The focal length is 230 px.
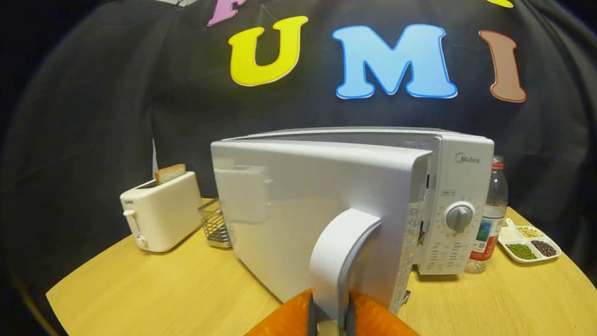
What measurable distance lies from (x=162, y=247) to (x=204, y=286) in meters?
0.194

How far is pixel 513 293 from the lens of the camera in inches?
6.75

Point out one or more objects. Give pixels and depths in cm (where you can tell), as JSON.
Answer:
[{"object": "white toaster", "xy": [161, 210], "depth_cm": 44.2}, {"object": "wooden desk", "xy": [159, 304], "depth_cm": 26.5}, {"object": "white microwave", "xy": [437, 186], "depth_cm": 23.1}, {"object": "curved white door handle", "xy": [339, 256], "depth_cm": 9.2}, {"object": "round grey dial", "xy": [459, 217], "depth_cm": 22.3}, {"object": "small wire basket", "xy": [216, 223]}]

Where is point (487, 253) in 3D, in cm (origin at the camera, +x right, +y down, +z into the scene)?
(29.7, 14.4, 24.2)

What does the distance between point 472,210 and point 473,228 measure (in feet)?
0.116

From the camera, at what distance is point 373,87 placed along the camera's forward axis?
1.938ft

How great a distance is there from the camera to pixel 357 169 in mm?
106

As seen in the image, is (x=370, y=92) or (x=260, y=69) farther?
(x=260, y=69)

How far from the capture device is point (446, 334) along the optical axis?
155mm

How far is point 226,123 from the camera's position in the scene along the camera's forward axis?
2.604ft

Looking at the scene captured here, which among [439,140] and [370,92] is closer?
[439,140]

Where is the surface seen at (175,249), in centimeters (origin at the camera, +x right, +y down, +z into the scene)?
(-30.4, 20.5, 46.0)

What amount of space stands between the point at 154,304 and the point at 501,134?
0.924 meters

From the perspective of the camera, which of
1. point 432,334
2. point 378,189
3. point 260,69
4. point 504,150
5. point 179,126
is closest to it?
point 378,189

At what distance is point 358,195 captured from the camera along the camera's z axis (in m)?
0.107

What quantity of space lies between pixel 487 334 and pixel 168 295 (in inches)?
19.54

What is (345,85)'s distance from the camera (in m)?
0.623

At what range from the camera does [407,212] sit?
0.089m
